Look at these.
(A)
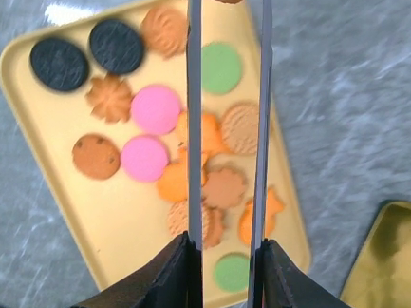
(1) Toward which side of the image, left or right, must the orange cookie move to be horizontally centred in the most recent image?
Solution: right
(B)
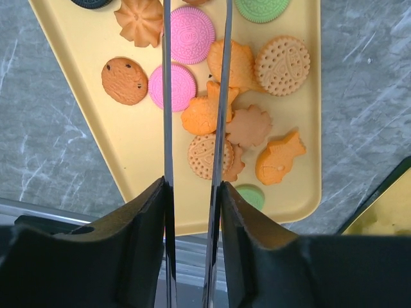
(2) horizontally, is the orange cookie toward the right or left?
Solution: right
